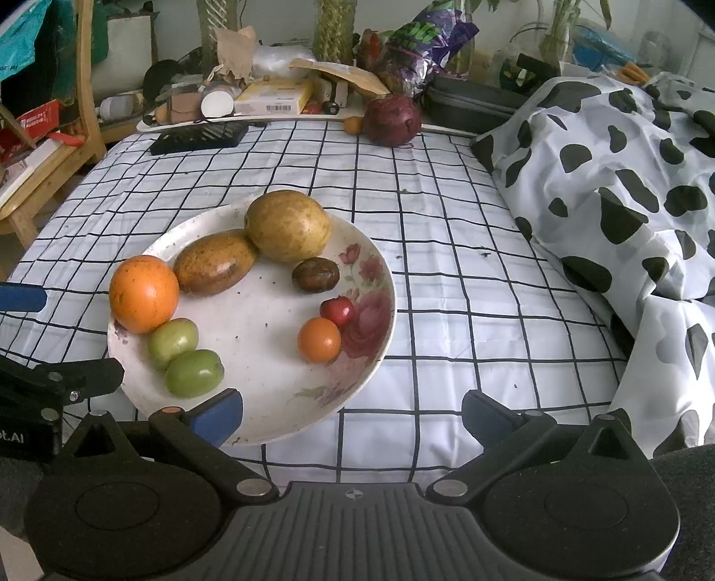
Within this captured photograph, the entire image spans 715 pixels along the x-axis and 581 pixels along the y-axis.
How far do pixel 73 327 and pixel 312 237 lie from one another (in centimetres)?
22.7

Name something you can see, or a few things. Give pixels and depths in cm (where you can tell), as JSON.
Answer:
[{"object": "dark small fruit", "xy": [315, 275], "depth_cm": 23.2}, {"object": "dark red fruit", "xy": [392, 121], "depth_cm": 37.0}, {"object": "cow-print blanket", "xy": [626, 179], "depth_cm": 28.1}, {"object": "white flowered plate", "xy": [268, 389], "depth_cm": 20.1}, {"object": "wooden chair", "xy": [84, 153]}]

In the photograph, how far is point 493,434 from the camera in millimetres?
99

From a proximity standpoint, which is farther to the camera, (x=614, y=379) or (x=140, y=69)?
(x=140, y=69)

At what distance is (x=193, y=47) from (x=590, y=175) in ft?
3.869

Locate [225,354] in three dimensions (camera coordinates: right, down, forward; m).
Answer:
(-0.086, 0.029, 0.214)

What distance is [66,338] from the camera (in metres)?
0.211

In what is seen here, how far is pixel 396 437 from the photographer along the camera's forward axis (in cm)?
19.3

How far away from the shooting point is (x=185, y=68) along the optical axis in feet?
2.147

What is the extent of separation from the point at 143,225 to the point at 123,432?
31.2 centimetres

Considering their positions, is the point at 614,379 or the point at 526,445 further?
the point at 614,379

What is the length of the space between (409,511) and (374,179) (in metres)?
0.357

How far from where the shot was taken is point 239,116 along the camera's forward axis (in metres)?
0.429

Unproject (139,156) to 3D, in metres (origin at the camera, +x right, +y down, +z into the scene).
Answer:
(-0.327, -0.237, 0.395)

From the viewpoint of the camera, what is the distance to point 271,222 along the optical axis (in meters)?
0.221

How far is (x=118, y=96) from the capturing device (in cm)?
65.4

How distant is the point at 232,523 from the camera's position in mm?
45

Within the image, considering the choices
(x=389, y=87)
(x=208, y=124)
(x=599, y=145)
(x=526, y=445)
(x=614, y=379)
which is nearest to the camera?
(x=526, y=445)
